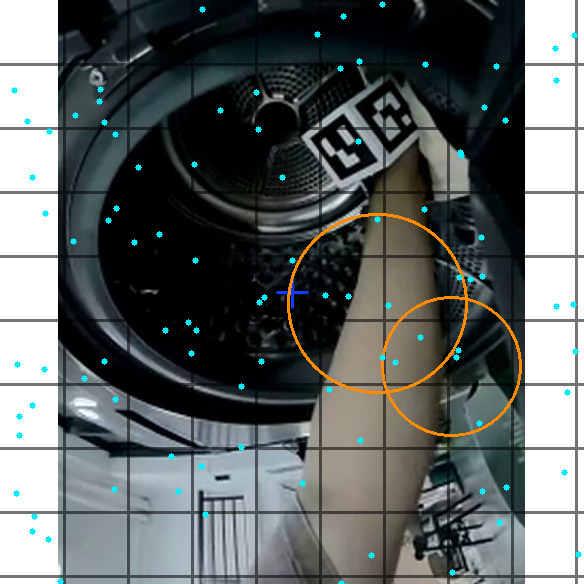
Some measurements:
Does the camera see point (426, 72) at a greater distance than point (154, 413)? no
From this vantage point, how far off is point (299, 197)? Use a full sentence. The range from the camera to point (299, 197) is 28.4 inches.
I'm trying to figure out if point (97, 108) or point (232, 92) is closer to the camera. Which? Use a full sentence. Measured from the camera, the closer of point (97, 108) and point (232, 92) is point (97, 108).
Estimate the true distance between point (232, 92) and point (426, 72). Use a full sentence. The Euclidean distance from point (232, 92) to point (426, 72) measures 20.6 inches.
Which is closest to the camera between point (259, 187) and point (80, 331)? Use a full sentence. Out of point (259, 187) and point (80, 331), closest to the camera is point (80, 331).
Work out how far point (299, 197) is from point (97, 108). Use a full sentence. The actual distance between point (299, 197) and point (97, 108) is close to 23.6 inches.
